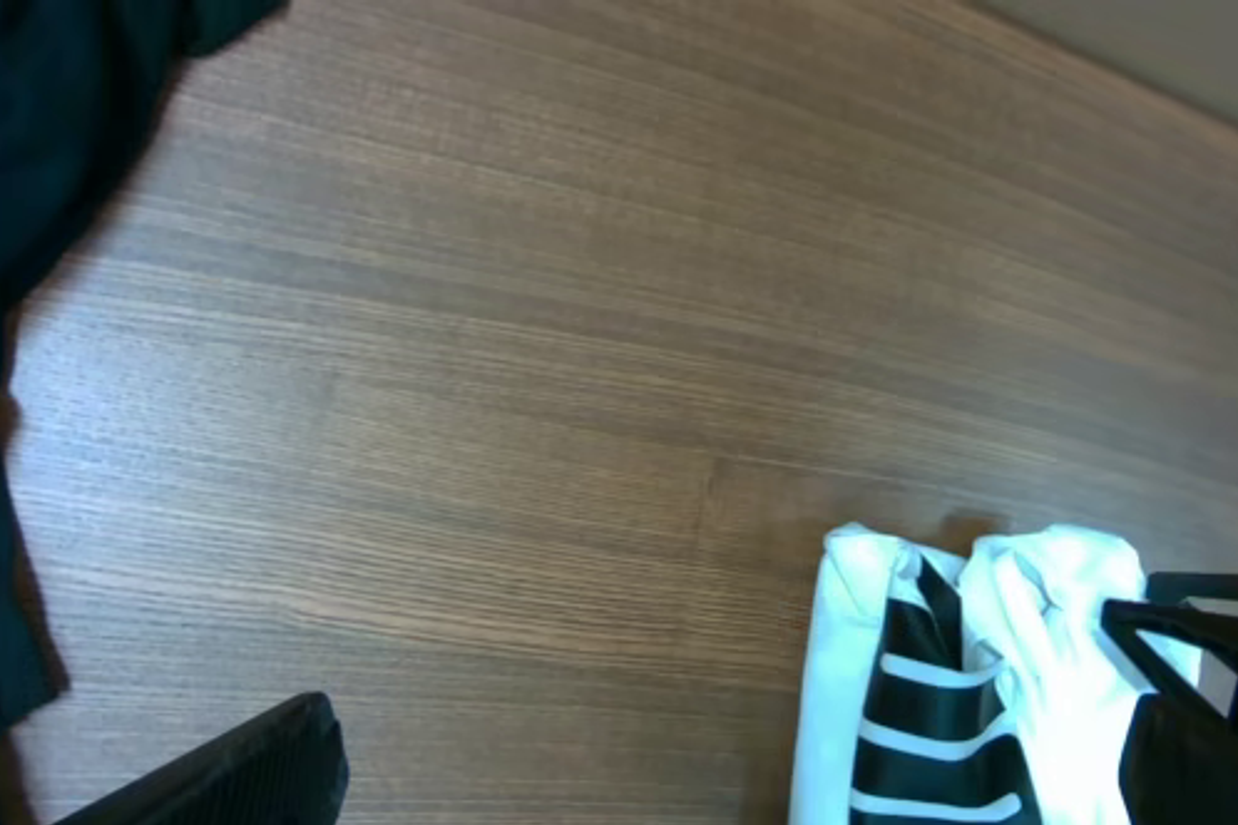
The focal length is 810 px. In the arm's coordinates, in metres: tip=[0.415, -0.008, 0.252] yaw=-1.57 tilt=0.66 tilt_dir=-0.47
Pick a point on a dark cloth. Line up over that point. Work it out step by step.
Dark cloth: at (55, 63)
Spot straight below the gripper: (529, 595)
Error right in the picture ≈ -0.175 m
Error up in the picture ≈ 0.188 m
Picture right, in the arm's axes = (cos(yaw), sin(yaw)) = (cos(-1.57), sin(-1.57)) = (0.001, -1.000)
Picture up, in the arm's axes = (-sin(yaw), cos(yaw)) = (1.000, 0.001)
Move = error right × picture right + error up × picture up = -0.175 × (0.001, -1.000) + 0.188 × (1.000, 0.001) = (0.188, 0.175) m
Target = tip + move = (0.415, -0.008) + (0.188, 0.175) = (0.603, 0.167) m
Distance to move = √(0.188² + 0.175²) = 0.257 m
Lined up before the move (within 0.02 m)? 0.257 ≥ 0.02, so no
